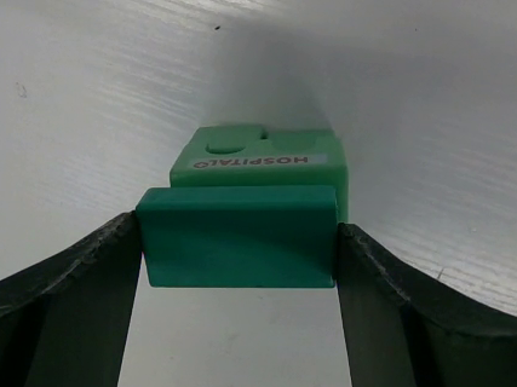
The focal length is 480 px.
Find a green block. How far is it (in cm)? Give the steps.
Location: (251, 237)
Opposite edges: (142, 237), (335, 237)
Size in the image = 335 − 142 = 193 px
Actual size ≈ 5.8 cm
Depth = focal length × actual size ÷ size in the image = 480 × 5.8 ÷ 193 = 14.4 cm
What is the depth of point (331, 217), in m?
0.14
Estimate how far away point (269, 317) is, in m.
0.25
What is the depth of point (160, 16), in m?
0.20
